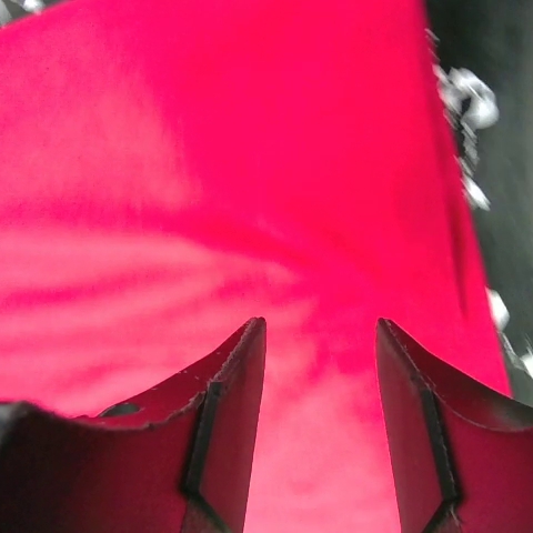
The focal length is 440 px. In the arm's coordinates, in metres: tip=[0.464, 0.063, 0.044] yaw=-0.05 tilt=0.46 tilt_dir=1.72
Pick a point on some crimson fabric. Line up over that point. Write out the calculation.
Crimson fabric: at (190, 167)
Spot straight below the gripper: (327, 285)
Gap right in the image: about -0.050 m
Gap up in the image: about 0.049 m
Image right, in the arm's axes = (cos(yaw), sin(yaw)) = (cos(-0.05), sin(-0.05)) = (0.999, -0.050)
Image up, in the arm's axes = (-sin(yaw), cos(yaw)) = (0.050, 0.999)
Move = gap right * image right + gap up * image up = -0.050 * (0.999, -0.050) + 0.049 * (0.050, 0.999) = (-0.048, 0.051) m
New position = tip + move = (0.464, 0.063) + (-0.048, 0.051) = (0.416, 0.114) m
Distance to move = sqrt((-0.048)^2 + 0.051^2) = 0.070 m
Lined up before the move (within 0.02 m)? 0.070 >= 0.02, so no
